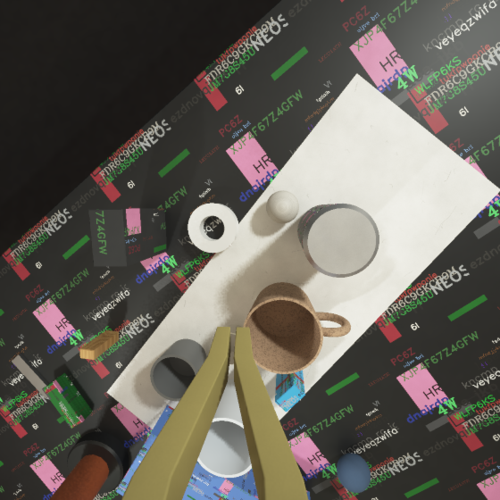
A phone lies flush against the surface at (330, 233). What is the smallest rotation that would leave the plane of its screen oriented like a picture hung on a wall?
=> Roughly 90°.
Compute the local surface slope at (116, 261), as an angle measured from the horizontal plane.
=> Roughly 2°.
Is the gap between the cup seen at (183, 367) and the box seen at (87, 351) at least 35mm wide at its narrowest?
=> Yep.
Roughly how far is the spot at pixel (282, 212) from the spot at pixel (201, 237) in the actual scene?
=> Roughly 109mm.
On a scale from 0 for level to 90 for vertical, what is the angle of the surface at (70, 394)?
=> Roughly 90°.
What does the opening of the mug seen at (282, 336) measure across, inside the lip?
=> Roughly 81mm.
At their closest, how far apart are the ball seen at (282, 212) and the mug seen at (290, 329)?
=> Roughly 77mm.
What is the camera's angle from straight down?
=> Roughly 10°.
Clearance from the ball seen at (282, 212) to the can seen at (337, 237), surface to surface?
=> Roughly 7mm.
